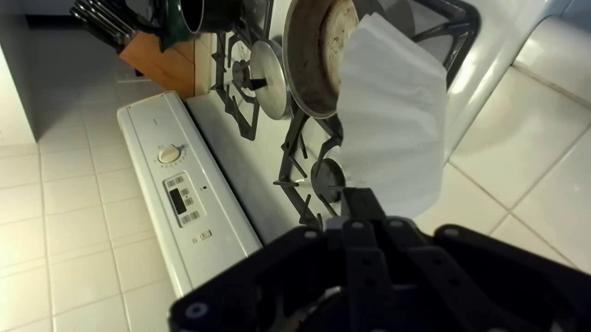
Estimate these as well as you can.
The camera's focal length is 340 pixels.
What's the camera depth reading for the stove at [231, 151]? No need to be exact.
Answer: 0.86 m
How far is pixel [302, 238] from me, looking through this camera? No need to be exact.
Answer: 0.12 m
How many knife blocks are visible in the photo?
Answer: There is one knife block visible.
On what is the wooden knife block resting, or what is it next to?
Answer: It is next to the stove.
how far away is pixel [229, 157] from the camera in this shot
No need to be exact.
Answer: 0.85 m
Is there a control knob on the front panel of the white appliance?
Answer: Yes, there is a control knob on the front panel.
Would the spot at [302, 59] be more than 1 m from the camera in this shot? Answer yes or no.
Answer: No
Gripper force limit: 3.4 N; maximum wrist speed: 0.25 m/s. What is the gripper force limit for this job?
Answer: 3.4 N
